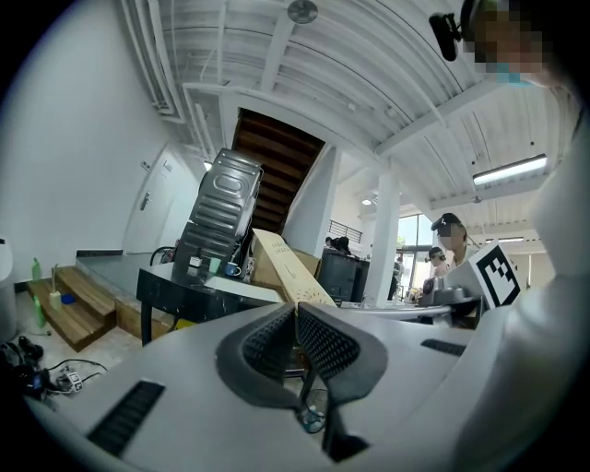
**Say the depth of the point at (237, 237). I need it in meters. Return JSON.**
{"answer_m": 1.26}

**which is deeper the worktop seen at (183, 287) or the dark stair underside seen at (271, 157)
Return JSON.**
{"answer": "dark stair underside"}

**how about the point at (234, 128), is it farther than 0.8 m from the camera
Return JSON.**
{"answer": true}

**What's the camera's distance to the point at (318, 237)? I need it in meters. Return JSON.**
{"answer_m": 1.46}

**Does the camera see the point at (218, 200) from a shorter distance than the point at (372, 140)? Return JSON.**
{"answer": true}

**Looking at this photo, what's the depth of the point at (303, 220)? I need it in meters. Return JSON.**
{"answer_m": 2.02}

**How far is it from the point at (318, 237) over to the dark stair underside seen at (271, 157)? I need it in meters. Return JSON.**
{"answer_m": 1.51}

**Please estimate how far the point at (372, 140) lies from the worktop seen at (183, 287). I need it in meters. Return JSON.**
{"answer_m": 2.47}

